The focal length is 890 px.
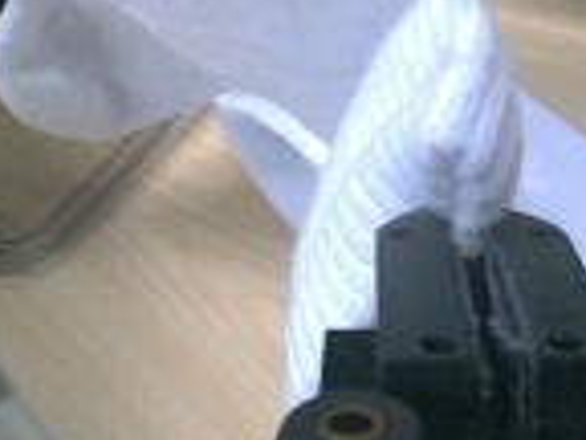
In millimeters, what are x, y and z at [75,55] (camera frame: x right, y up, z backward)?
(-63, 48, -267)

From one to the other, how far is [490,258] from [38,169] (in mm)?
311

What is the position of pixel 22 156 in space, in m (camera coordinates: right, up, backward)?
(-0.114, 0.027, -0.392)

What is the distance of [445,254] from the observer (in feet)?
0.303

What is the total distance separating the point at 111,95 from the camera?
0.920 feet

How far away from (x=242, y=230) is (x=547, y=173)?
10.4 centimetres

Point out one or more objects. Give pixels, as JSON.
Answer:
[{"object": "sock", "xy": [339, 26]}]

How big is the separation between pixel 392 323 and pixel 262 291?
194 millimetres

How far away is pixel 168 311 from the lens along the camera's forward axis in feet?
0.951

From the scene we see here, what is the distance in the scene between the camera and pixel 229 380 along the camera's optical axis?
259 mm

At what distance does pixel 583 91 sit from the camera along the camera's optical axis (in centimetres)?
25.4

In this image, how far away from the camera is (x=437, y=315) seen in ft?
0.266

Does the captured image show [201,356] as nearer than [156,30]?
No

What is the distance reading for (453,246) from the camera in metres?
0.095

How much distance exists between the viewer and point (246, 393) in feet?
0.828

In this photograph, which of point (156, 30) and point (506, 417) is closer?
point (506, 417)

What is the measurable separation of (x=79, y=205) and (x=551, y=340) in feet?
0.914

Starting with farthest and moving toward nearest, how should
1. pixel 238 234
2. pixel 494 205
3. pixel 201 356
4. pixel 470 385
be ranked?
1. pixel 238 234
2. pixel 201 356
3. pixel 494 205
4. pixel 470 385
